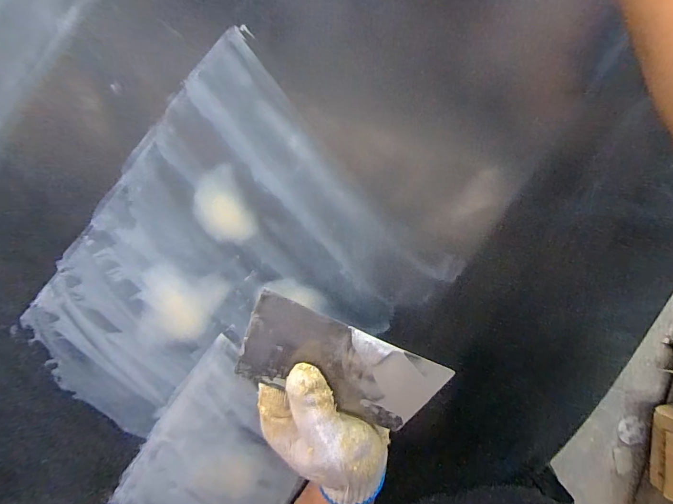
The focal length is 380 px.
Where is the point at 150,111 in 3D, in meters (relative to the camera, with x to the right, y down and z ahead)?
(-0.155, -0.119, 0.339)

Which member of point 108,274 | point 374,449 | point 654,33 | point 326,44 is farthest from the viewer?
point 108,274

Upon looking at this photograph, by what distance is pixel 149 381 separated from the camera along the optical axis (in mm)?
387

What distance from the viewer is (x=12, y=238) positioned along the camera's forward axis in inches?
14.75

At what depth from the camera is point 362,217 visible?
0.34m

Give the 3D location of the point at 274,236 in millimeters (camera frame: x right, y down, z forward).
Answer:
(-55, -15, 352)

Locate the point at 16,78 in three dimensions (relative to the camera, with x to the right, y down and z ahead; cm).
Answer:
(-26.1, -14.3, 34.3)

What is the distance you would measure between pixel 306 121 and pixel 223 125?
71 mm

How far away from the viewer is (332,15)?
0.32 m

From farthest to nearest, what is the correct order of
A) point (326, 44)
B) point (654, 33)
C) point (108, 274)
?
point (108, 274) → point (326, 44) → point (654, 33)

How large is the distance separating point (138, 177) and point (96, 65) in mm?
94

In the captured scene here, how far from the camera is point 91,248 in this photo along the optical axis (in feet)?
1.19

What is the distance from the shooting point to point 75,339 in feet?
1.26

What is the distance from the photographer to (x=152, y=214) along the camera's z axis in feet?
1.16

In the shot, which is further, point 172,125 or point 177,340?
point 177,340

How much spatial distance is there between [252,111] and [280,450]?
27.3cm

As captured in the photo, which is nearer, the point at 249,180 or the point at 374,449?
the point at 374,449

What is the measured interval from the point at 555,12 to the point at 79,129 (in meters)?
0.41

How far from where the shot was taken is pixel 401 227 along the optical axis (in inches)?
13.46

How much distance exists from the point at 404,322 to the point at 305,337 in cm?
14.2

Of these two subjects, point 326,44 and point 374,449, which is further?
point 326,44

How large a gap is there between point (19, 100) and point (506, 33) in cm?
41.4

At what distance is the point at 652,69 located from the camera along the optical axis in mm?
191
